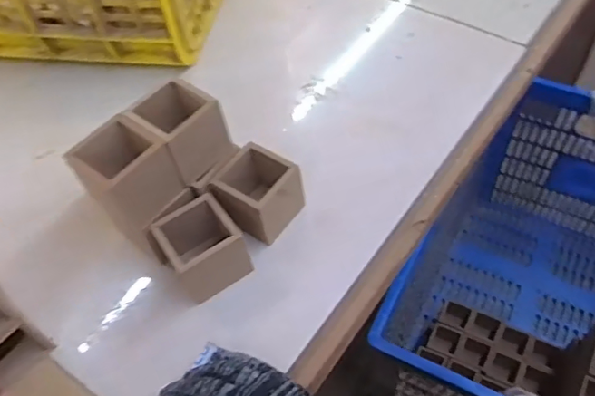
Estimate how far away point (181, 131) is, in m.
0.46
